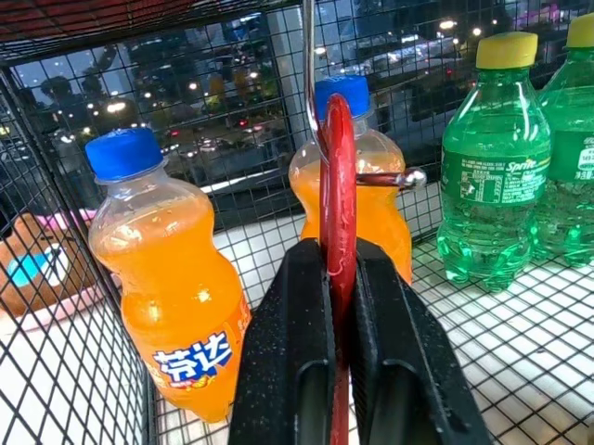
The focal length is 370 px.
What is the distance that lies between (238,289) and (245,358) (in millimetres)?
139

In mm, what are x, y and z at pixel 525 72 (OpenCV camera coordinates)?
(142, -94, 228)

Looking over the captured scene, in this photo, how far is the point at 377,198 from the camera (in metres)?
0.193

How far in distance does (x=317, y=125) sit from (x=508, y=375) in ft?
0.692

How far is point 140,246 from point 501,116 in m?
0.223

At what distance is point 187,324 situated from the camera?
0.178m

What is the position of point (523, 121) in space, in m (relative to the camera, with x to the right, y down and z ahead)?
(0.140, -0.063, 0.226)

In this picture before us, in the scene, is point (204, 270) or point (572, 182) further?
point (572, 182)

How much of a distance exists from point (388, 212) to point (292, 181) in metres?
0.057

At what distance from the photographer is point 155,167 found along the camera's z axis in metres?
0.162

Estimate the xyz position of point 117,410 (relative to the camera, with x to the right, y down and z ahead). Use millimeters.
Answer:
(-116, 120, 231)

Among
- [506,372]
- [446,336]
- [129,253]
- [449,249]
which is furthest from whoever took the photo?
[449,249]

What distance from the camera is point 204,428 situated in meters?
0.216

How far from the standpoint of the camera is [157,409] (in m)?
0.232

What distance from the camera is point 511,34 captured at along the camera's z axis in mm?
221

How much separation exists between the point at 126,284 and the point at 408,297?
150mm

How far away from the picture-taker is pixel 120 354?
26.3cm

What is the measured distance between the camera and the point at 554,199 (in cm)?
26.2

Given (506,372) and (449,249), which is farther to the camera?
(449,249)

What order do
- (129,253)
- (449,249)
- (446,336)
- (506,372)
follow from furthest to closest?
(449,249), (506,372), (129,253), (446,336)

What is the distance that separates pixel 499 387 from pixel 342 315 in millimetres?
187

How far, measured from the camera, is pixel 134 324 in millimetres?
182

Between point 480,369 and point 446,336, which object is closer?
point 446,336
